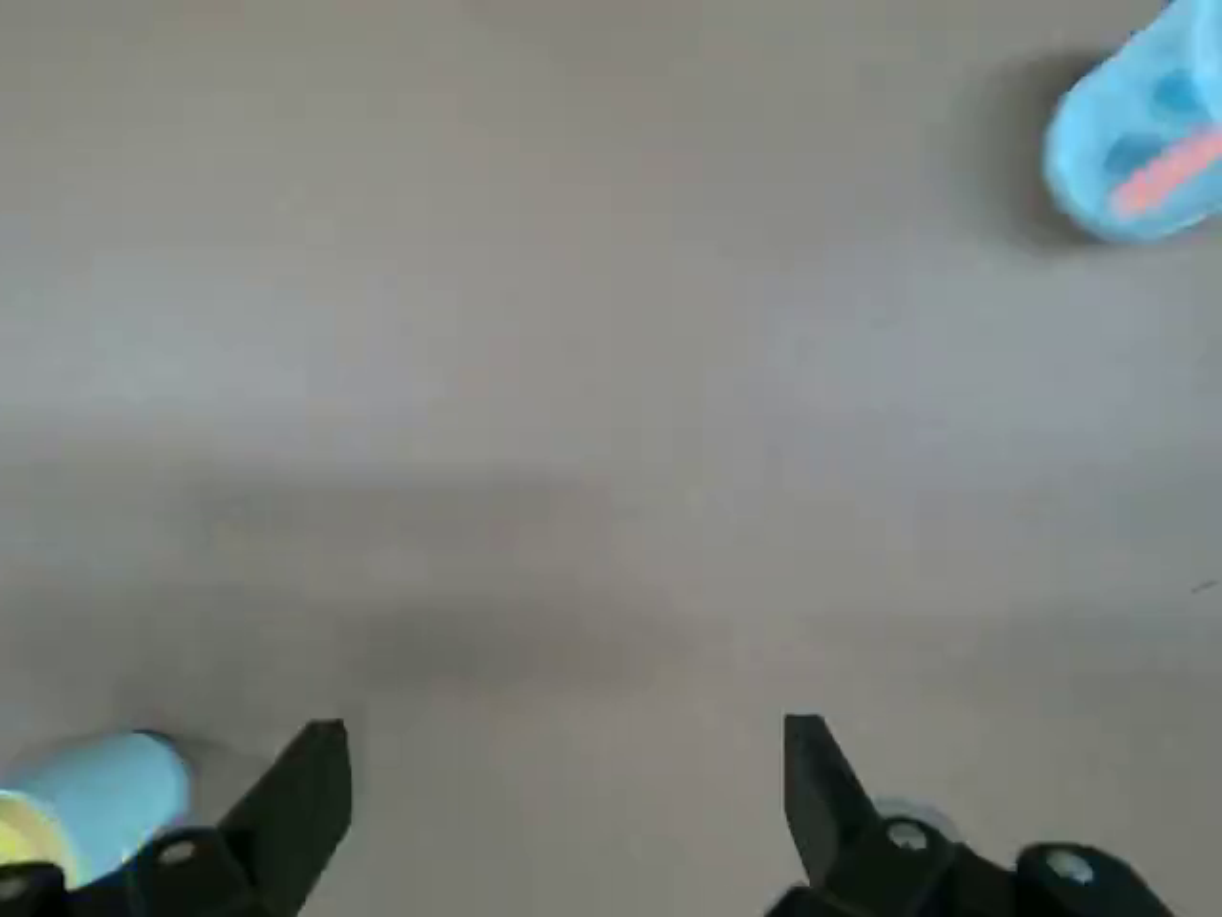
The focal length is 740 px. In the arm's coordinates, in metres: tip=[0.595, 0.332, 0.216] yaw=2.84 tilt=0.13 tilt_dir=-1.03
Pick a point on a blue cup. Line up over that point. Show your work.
Blue cup: at (111, 791)
Where the gripper would land: (639, 560)
Gap right in the image ~ -0.250 m
Gap up in the image ~ -0.107 m
Image right, in the arm's axes = (cos(yaw), sin(yaw)) = (cos(2.84), sin(2.84)) = (-0.955, 0.297)
Image up, in the arm's axes = (-sin(yaw), cos(yaw)) = (-0.297, -0.955)
Move = gap right * image right + gap up * image up = -0.250 * (-0.955, 0.297) + (-0.107) * (-0.297, -0.955) = (0.271, 0.028) m
Target = tip + move = (0.595, 0.332) + (0.271, 0.028) = (0.866, 0.360) m
Length of the move = sqrt(0.271**2 + 0.028**2) = 0.272 m
Lined up already (within 0.02 m)? 0.272 >= 0.02, so no
